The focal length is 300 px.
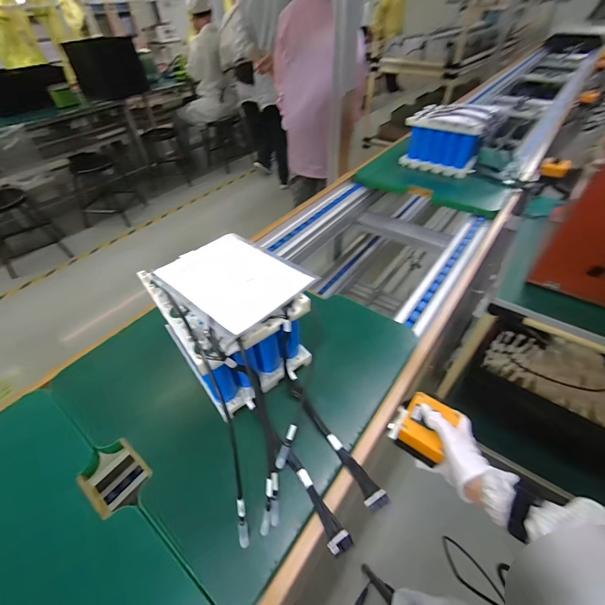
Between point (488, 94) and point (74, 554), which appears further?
point (488, 94)

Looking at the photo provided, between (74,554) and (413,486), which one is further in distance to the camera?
(413,486)

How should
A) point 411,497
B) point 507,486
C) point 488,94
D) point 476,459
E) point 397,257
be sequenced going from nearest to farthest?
point 507,486, point 476,459, point 411,497, point 397,257, point 488,94

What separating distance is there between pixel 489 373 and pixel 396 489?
1.524ft

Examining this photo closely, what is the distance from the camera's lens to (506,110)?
1760 mm

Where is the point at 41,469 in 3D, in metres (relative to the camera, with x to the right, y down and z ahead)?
(-0.479, 0.306, 0.557)

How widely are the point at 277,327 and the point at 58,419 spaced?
0.517 metres

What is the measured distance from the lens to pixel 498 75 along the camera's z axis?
1.874 metres

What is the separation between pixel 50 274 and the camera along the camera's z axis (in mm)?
2272

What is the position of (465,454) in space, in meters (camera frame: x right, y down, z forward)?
(0.224, 0.208, 0.417)

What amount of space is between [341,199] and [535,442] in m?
1.027

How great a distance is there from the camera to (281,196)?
97.96 inches

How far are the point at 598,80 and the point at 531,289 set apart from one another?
1.853 metres

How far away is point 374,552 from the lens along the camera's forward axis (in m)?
0.872

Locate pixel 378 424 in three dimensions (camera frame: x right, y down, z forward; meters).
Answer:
(0.119, 0.192, 0.479)

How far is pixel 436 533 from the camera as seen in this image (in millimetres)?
838

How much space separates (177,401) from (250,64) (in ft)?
8.239

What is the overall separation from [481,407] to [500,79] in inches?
79.38

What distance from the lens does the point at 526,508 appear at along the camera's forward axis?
34.4 centimetres

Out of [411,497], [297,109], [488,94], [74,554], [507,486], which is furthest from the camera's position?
[488,94]

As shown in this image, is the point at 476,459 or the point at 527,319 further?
the point at 527,319

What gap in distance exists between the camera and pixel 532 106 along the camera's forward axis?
5.340ft

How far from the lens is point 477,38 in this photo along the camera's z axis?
1.613 meters
